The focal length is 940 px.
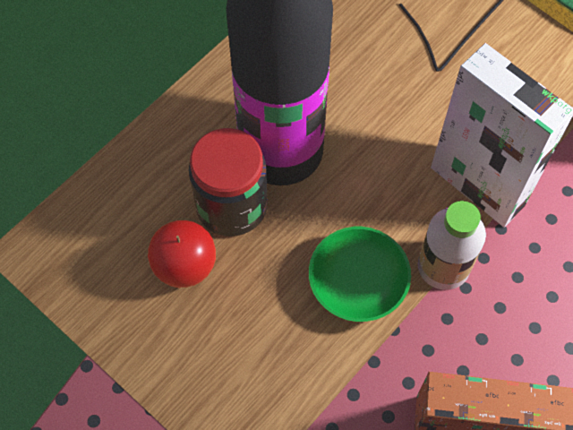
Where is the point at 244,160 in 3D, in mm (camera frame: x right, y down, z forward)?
(-38, -50, 863)

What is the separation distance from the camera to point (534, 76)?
102.1 centimetres

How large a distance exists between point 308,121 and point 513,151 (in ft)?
0.610

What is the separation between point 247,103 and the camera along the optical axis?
843 mm

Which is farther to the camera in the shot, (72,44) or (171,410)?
(72,44)

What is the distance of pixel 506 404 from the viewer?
78.3cm

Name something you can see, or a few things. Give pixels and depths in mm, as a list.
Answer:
- bottle [451,245]: 839 mm
- box [498,133]: 834 mm

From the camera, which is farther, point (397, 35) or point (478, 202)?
point (397, 35)

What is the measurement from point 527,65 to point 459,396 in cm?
41.3

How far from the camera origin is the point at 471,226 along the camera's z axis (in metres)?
0.821

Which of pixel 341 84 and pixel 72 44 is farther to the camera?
pixel 72 44

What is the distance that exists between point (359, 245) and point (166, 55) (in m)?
1.091

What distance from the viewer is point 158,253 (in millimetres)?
875

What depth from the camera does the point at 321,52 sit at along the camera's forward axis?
78.3cm

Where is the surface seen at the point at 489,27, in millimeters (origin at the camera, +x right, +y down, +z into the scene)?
(226, -209, 1048)

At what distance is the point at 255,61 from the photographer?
30.41 inches

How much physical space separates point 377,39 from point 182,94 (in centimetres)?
22.4

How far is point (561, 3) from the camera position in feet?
3.361
